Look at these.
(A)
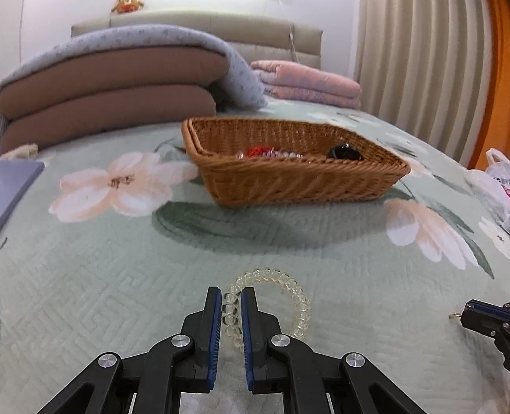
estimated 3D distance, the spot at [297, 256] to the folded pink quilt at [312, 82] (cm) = 127.9
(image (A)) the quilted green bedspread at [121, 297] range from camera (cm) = 14.4
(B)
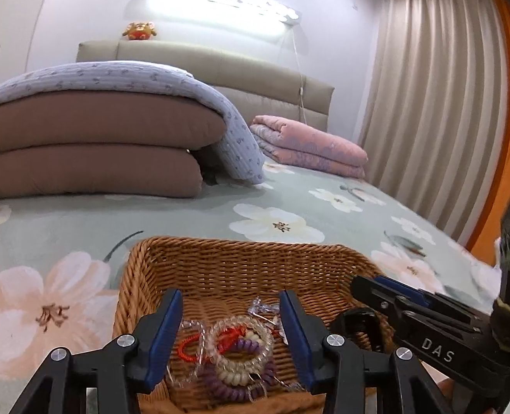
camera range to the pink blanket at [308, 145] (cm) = 117.7
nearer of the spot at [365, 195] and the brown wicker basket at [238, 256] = brown wicker basket at [238, 256]
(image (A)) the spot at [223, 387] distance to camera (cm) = 10.5
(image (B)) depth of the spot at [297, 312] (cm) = 9.3
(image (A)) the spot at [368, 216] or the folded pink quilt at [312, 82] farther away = folded pink quilt at [312, 82]
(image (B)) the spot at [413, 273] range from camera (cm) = 42.6
